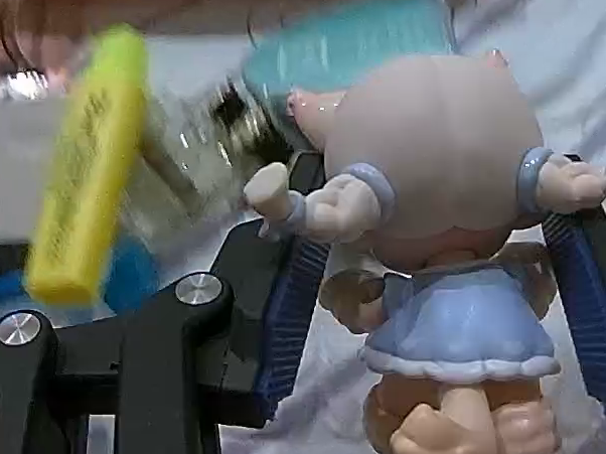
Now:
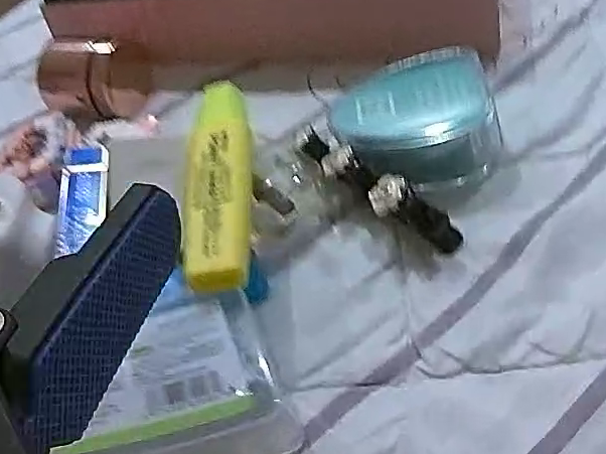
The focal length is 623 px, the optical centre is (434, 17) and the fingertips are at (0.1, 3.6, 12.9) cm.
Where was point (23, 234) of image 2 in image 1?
out of view
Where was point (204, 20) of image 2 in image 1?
out of view
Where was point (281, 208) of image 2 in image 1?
[179, 190]
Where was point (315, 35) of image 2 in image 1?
out of view
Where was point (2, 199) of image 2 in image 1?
out of view
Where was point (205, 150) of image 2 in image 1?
[81, 116]
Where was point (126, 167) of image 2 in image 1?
[7, 134]
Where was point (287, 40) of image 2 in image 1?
out of view
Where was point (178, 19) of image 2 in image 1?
out of view
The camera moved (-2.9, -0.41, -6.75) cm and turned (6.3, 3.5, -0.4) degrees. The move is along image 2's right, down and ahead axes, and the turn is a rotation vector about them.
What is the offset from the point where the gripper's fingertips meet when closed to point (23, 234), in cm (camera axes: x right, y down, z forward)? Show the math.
Match in image 1: out of view, so can't triangulate
Depth by eye ~ 18.4 cm
Right of the camera ~ -15.3 cm
Down from the camera ~ 8.1 cm
From the fingertips = (right, down, depth) - fingertips = (-15.3, 8.1, 18.4) - (0.1, 3.6, 12.9) = (-15.4, 4.5, 5.5) cm
Between the fingers? no
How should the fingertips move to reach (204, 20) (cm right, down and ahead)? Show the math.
Match in image 1: out of view, so can't triangulate
Depth by eye ~ 32.3 cm
Right of the camera ~ -12.5 cm
Down from the camera ~ 0.2 cm
From the fingertips = (right, down, depth) - fingertips = (-12.5, 0.2, 32.3) - (0.1, 3.6, 12.9) = (-12.6, -3.4, 19.4) cm
Between the fingers? no
